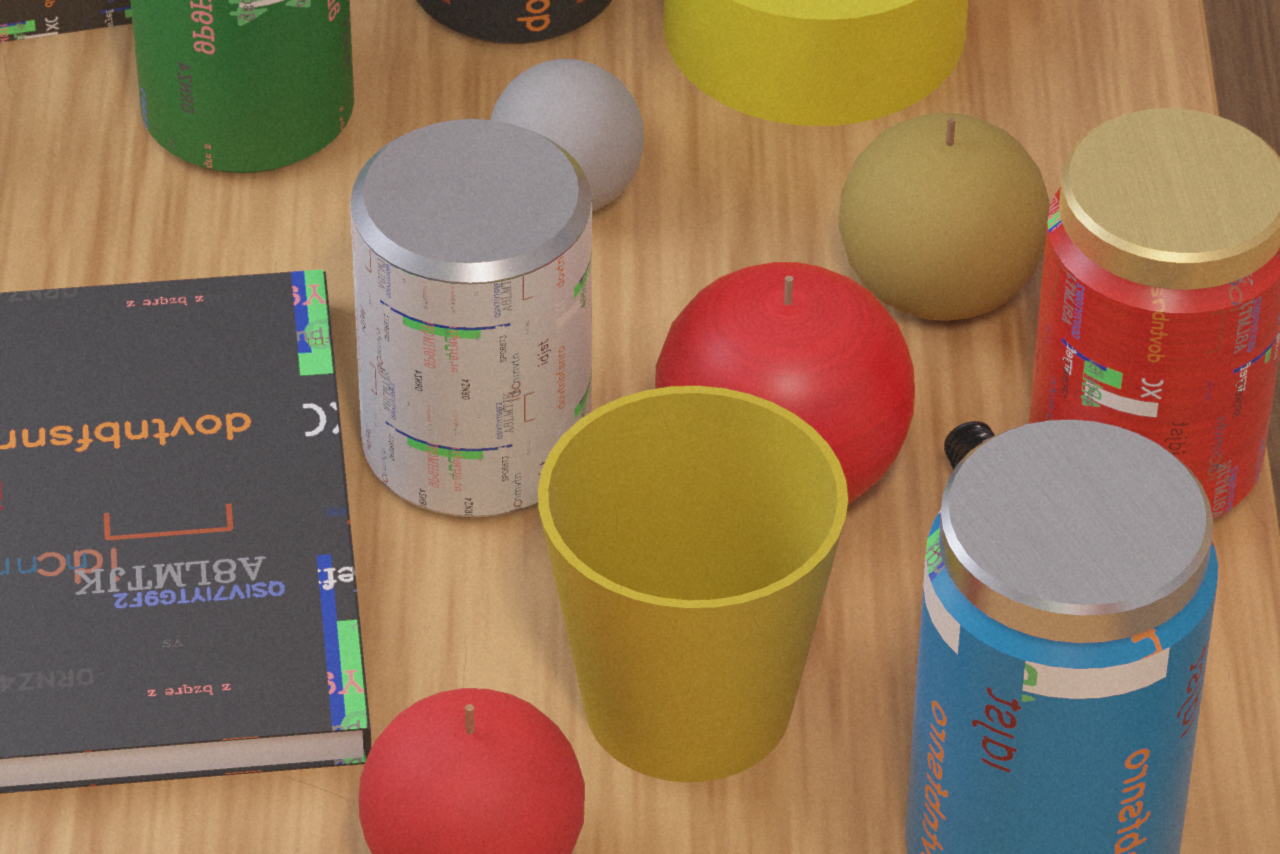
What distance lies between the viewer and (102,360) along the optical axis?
1.504 metres

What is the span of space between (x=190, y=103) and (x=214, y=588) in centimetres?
20.9

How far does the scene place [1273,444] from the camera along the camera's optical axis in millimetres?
2838

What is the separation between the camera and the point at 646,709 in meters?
1.373

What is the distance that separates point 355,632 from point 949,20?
34.0cm

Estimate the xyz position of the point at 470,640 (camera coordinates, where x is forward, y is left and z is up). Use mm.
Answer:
(1441, 52, -66)

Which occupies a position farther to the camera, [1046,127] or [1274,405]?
[1274,405]

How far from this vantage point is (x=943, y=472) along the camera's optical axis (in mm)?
1495

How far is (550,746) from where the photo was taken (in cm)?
134.0

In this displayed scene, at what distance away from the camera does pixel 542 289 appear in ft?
4.637

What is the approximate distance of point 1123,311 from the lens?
1.408 metres

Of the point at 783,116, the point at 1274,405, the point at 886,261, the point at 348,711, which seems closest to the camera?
the point at 348,711

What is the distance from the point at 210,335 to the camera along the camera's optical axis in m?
1.513

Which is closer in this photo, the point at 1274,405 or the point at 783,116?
the point at 783,116

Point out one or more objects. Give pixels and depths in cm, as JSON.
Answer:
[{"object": "ball", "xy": [580, 120], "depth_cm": 154.3}]

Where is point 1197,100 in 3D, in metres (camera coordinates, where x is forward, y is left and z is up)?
(1.625, -0.195, 0.114)

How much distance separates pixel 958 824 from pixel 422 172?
26.8cm

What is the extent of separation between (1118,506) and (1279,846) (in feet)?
0.518
